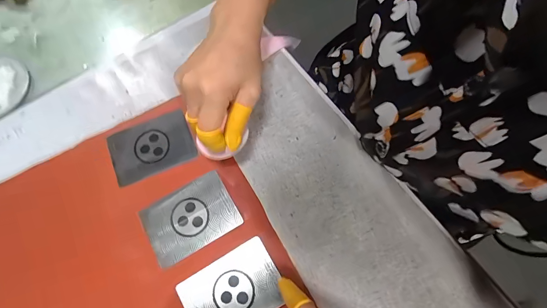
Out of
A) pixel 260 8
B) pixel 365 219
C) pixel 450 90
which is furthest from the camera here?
pixel 365 219

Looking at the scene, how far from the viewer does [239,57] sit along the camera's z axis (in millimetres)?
249

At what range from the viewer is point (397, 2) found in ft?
0.699

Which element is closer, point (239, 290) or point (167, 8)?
point (239, 290)

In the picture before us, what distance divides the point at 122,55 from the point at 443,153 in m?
0.361

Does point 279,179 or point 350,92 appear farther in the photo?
point 350,92

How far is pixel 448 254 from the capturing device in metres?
0.297

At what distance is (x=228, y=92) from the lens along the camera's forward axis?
24.8 centimetres

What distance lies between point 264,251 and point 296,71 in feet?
0.669

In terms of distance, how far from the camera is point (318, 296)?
0.285 meters

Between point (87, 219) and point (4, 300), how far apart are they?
105mm

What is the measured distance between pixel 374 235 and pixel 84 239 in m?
0.322

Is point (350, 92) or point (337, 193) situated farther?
point (350, 92)

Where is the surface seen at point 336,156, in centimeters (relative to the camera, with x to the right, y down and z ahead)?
(6.6, 0.3, 33.0)

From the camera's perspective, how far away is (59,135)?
0.331 meters

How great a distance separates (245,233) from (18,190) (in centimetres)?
25.5

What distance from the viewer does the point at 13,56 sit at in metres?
0.381

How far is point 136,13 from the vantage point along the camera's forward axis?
405 millimetres

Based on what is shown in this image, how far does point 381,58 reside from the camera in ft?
0.728

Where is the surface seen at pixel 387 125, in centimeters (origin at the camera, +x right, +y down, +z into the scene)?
(8.4, -2.1, 23.2)

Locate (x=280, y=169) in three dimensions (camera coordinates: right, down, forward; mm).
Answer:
(7, 16, 325)

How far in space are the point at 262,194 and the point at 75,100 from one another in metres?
0.246

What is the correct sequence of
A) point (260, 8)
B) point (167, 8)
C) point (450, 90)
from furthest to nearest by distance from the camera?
point (167, 8), point (260, 8), point (450, 90)
